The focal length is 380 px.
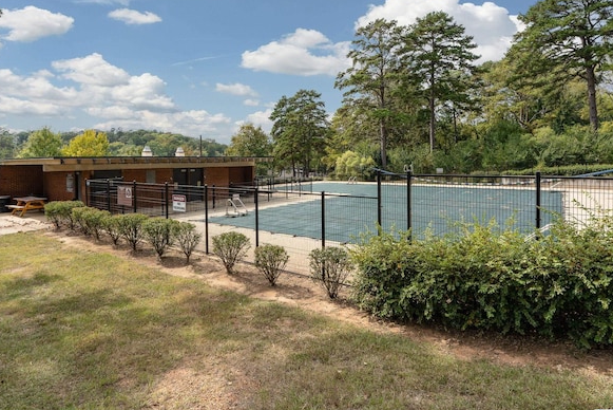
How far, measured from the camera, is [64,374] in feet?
10.8

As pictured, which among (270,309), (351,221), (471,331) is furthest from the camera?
(351,221)

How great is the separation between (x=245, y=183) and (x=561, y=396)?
69.7 ft

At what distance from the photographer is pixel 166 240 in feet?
24.4

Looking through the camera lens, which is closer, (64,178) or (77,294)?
(77,294)

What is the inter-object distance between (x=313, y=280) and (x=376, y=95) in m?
35.6

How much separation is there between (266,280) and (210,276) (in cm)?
103

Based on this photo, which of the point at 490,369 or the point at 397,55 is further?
the point at 397,55

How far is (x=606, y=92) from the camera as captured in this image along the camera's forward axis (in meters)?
38.4

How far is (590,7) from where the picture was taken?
2660cm

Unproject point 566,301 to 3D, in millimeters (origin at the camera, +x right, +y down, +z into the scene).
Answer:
(2401, 892, 3558)

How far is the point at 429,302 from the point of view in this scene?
4066 millimetres

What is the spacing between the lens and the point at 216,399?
2.93 m

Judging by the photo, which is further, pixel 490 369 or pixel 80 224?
pixel 80 224

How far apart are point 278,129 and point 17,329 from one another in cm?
4370

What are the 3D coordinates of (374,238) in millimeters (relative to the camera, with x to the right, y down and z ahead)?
(847, 416, 4759)

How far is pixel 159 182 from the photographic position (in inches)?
728

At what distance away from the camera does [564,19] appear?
1050 inches

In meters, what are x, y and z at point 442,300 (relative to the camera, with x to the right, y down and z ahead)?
(1.45, 1.02, 4.08)

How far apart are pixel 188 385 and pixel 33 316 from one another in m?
2.91

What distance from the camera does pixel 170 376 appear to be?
128 inches

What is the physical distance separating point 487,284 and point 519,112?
41.6 meters

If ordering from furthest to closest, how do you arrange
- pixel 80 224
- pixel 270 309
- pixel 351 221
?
1. pixel 351 221
2. pixel 80 224
3. pixel 270 309
